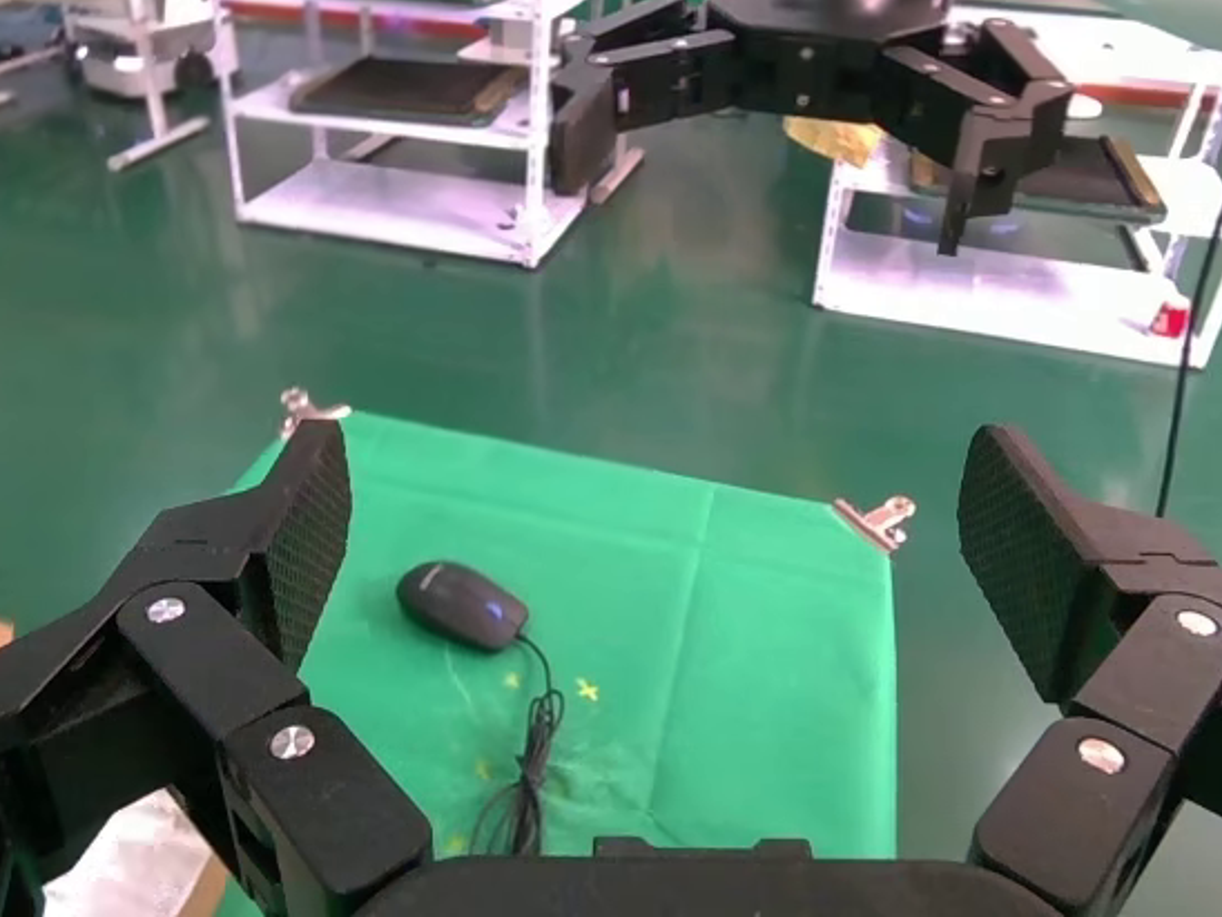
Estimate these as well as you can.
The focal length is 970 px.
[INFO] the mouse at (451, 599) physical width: 5.2 cm.
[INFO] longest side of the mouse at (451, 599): 9.3 cm.
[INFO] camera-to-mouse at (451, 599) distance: 70.0 cm.
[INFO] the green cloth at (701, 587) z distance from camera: 76.1 cm.
